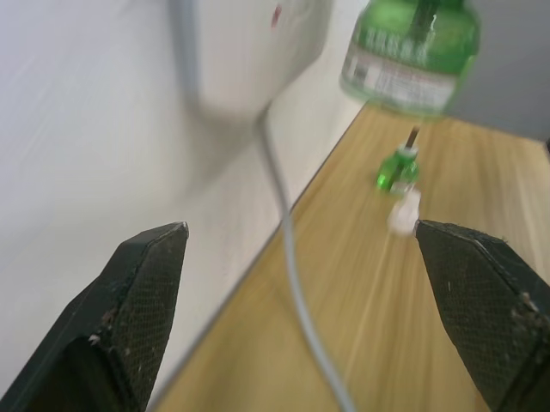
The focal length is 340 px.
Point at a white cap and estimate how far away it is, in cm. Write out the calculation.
Location: (404, 216)
Edge pixels: (398, 232), (413, 188)
Size in pixels = √((413 - 398)² + (232 - 188)²) = 46 px
True size ≈ 4.5 cm
Depth = focal length · true size / size in pixels = 340 · 4.5 / 46 = 33.3 cm
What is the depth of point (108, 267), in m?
0.072
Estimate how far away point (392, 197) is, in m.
0.387
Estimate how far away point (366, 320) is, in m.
0.269
